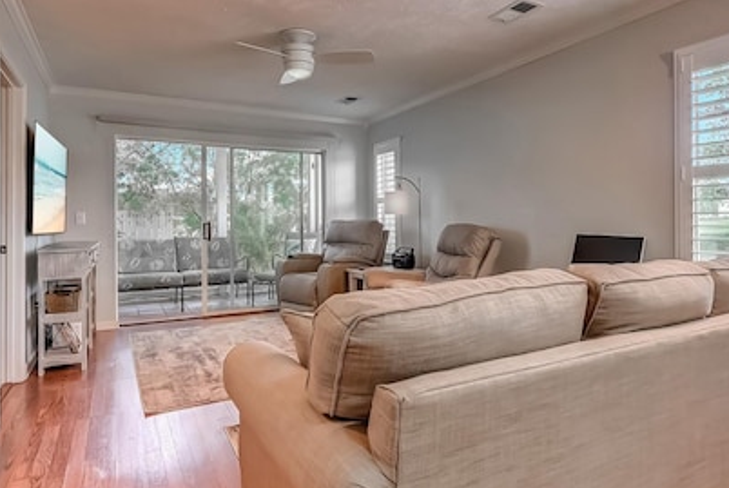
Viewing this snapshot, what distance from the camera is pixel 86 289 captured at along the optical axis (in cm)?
389

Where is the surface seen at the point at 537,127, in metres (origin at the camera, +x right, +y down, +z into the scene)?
(1.37, -0.92, 3.82)

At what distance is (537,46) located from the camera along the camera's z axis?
3664 mm

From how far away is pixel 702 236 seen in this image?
9.05 ft

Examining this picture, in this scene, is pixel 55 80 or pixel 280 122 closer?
pixel 55 80

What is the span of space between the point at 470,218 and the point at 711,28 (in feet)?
7.82

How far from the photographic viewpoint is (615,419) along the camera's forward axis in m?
1.20

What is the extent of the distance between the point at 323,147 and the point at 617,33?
3656 millimetres

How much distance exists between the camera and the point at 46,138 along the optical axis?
11.7 feet

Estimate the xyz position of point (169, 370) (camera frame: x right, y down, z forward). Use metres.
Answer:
(-1.41, 0.91, 3.62)

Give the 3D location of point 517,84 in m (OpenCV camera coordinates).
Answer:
(1.28, -1.33, 4.00)

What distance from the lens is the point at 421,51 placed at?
3.84 meters

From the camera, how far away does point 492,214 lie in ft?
14.3

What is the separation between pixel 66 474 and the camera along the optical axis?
2182mm

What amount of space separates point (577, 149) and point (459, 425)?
304 centimetres

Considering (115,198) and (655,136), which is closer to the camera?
(655,136)

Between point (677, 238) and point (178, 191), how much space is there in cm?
473

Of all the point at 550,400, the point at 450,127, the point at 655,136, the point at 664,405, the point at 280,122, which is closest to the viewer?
the point at 550,400

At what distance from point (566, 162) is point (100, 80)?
4.19 metres

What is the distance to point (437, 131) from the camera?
199 inches

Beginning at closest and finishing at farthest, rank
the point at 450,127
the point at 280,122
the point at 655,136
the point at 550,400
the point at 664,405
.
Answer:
the point at 550,400 < the point at 664,405 < the point at 655,136 < the point at 450,127 < the point at 280,122

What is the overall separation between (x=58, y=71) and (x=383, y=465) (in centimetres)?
474
